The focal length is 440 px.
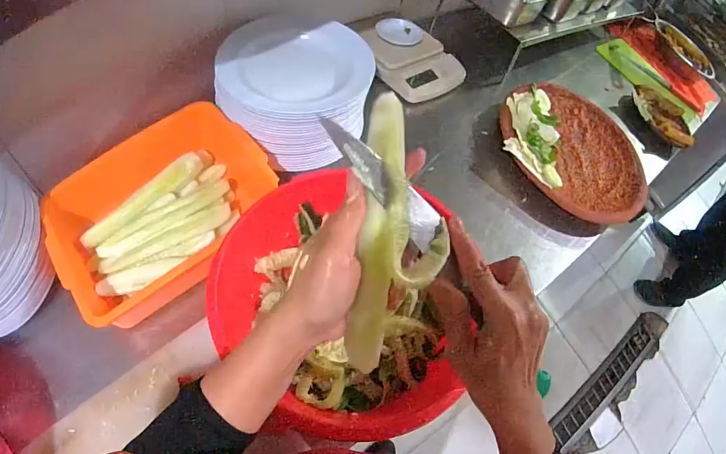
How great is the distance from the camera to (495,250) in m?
0.67

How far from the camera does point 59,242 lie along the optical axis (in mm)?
482

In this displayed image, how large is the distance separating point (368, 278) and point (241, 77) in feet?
1.36

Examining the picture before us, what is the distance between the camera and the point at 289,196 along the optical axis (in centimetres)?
50.6

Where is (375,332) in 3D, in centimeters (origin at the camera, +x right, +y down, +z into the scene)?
(0.9, 7.5, 30.7)

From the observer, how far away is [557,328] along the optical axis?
1564mm

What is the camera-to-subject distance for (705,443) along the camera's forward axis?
1390 mm

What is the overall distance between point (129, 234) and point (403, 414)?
0.43 meters

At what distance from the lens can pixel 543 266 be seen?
26.48 inches

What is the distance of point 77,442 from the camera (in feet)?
1.39

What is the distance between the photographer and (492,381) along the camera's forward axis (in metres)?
0.29

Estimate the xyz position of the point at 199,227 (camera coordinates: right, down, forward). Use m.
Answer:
(-0.217, -0.003, 0.557)

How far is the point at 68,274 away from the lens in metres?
0.46

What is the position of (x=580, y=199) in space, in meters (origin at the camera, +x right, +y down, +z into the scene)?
(0.384, -0.062, 0.707)
